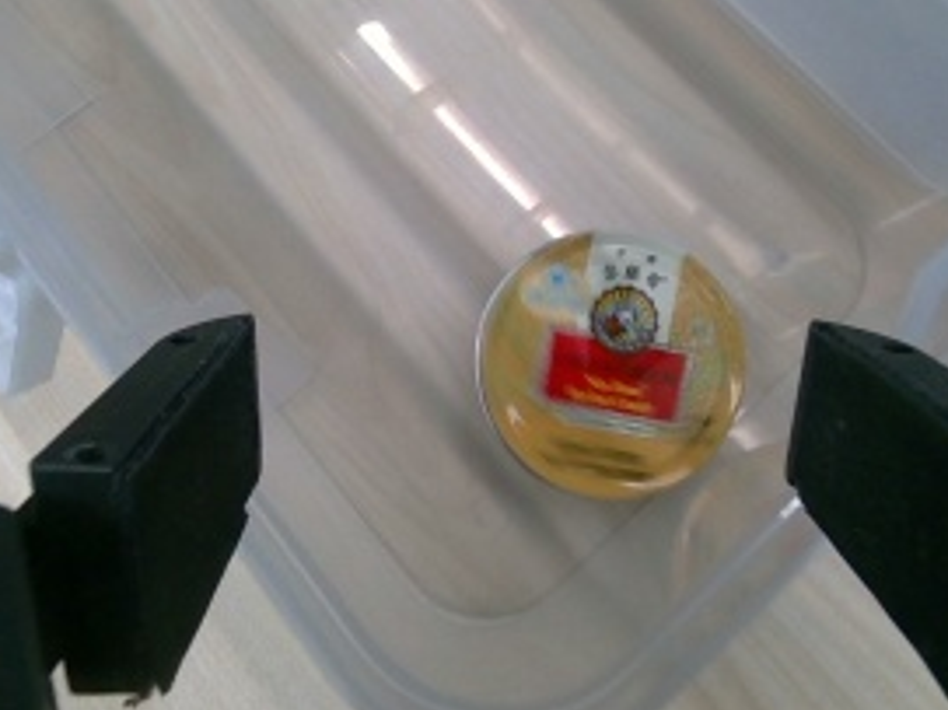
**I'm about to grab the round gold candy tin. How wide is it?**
Looks like 6.5 cm.

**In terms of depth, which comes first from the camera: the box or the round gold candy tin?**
Closer: the round gold candy tin

